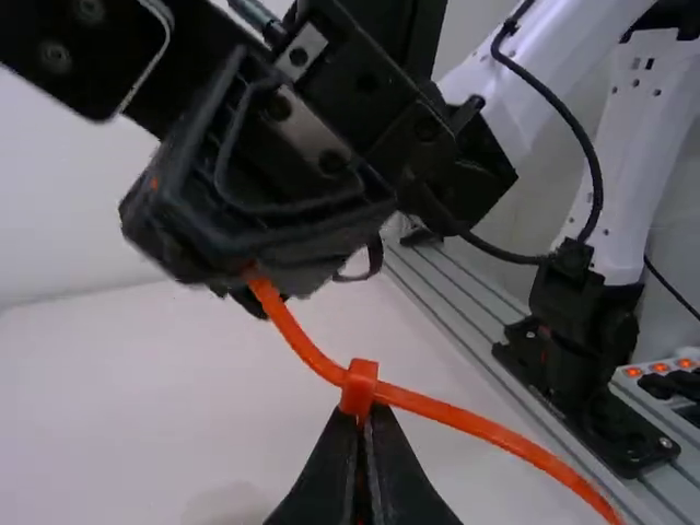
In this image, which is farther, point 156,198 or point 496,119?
point 496,119

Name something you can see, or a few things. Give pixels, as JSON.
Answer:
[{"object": "strap", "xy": [288, 324]}]

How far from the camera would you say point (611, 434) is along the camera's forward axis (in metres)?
0.40

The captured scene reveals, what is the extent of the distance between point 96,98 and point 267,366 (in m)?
0.48

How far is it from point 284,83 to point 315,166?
0.03 m

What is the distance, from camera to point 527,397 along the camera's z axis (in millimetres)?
476

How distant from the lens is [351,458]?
0.07 metres

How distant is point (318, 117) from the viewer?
0.12 m

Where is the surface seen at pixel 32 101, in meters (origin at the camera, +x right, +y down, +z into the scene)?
(-0.510, -0.258, 0.659)

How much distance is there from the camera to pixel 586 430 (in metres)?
0.41

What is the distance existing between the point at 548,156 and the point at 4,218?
42.81 inches

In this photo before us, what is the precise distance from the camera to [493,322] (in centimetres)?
59.8

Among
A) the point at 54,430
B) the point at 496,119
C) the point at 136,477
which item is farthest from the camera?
the point at 54,430

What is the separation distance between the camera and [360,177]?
0.397 ft

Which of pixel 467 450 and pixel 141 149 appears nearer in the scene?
pixel 467 450

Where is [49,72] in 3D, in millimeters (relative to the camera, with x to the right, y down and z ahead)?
(-95, -60, 130)

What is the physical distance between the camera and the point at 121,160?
0.73m

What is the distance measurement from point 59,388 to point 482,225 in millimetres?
874
